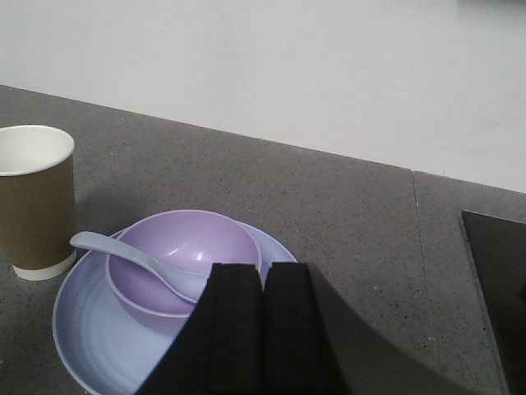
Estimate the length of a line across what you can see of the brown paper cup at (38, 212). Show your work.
Physical size ≈ 14.8 cm
Edge pixels: (38, 125), (38, 280)
Size in the image = 280 - 125 = 155 px
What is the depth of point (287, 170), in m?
0.627
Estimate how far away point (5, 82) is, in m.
0.798
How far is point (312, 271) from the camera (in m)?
0.110
